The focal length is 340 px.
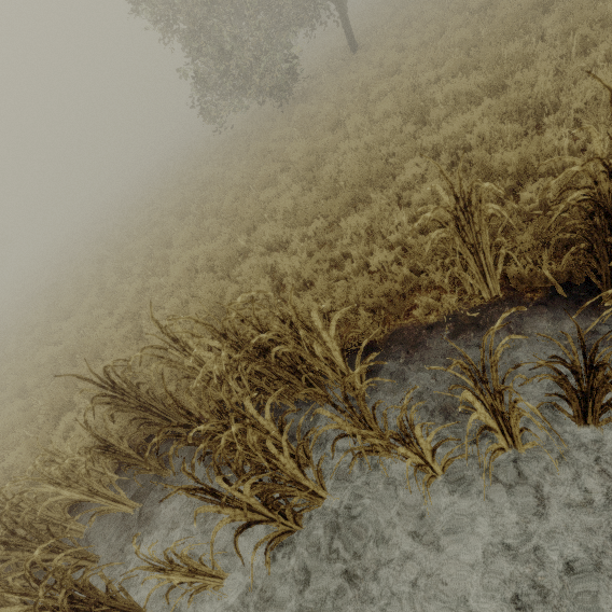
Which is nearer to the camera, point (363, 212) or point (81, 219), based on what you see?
point (363, 212)

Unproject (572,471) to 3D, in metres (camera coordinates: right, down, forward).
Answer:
(2.15, 1.34, 2.86)

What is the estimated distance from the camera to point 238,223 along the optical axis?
31.5 feet

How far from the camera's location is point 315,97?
15696 millimetres

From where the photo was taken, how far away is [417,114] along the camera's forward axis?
7.93m

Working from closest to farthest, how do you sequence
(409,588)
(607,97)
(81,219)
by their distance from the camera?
(409,588) < (607,97) < (81,219)

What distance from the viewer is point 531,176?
15.8 ft

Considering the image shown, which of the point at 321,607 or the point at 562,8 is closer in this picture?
the point at 321,607

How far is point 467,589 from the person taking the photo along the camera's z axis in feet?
8.96

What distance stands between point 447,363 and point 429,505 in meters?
1.49

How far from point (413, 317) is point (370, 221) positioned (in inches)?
90.1

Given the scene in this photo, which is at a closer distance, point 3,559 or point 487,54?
point 3,559

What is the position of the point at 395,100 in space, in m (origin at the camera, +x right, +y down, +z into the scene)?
(2.37, -5.45, 9.27)

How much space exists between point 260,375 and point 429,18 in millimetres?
16667

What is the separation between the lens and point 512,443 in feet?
9.97

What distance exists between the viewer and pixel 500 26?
29.0 ft

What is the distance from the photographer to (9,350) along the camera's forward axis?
48.5 feet

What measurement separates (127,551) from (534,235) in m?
6.72

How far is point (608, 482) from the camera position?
8.91 ft

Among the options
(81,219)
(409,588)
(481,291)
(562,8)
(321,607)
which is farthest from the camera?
(81,219)

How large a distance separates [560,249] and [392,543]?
3.64m
